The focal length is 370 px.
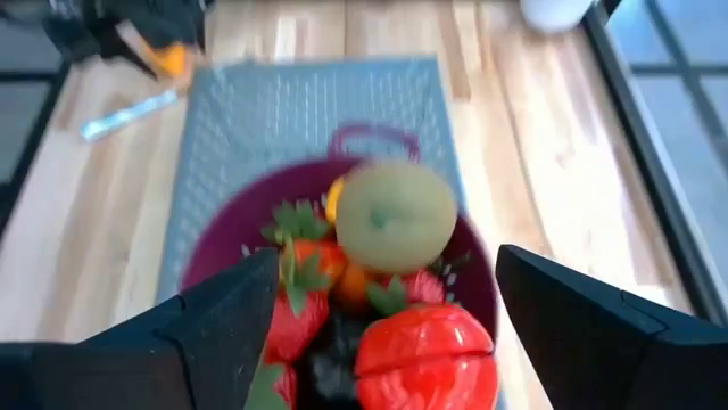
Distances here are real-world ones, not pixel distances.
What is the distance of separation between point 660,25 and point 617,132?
1977 millimetres

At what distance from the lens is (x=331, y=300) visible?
0.188 meters

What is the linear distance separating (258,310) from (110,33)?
0.403 m

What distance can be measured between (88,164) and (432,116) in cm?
40.4

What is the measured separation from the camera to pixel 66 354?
0.038m

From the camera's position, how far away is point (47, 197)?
0.415m

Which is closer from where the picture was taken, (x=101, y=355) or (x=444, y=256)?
(x=101, y=355)

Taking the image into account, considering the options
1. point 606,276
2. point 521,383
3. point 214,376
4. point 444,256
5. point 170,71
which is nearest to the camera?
point 214,376

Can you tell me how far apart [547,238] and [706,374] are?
15.24 inches

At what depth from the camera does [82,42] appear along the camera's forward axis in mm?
346

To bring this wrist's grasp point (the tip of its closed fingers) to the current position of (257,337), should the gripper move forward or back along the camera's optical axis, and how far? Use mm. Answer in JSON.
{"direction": "back", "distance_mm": 19}

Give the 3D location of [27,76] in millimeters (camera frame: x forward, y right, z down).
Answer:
(493, -450, -168)

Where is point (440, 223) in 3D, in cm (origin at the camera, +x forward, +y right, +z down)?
(15.2, 3.2, 0.9)

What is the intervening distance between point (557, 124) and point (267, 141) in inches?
14.72

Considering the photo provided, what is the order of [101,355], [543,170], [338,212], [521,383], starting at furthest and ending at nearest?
[543,170]
[521,383]
[338,212]
[101,355]

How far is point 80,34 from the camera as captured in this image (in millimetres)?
343

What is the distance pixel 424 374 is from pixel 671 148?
6.236ft

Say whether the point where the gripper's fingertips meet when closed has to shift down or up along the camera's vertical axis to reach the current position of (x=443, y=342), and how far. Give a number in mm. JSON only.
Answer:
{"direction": "down", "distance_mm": 29}

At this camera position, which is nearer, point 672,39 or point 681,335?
point 681,335

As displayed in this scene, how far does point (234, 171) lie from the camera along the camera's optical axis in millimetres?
281

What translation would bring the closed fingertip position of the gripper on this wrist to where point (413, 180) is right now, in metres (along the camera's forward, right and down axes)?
(0.042, 0.010, -0.027)

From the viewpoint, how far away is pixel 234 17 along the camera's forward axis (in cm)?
54.7

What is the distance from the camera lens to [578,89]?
19.55 inches

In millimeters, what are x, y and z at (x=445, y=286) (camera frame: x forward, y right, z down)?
(200, 45, 45)

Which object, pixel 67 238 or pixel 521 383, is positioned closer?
pixel 521 383

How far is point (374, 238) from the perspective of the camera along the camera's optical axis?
0.484 ft

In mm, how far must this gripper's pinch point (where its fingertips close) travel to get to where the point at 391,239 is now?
38
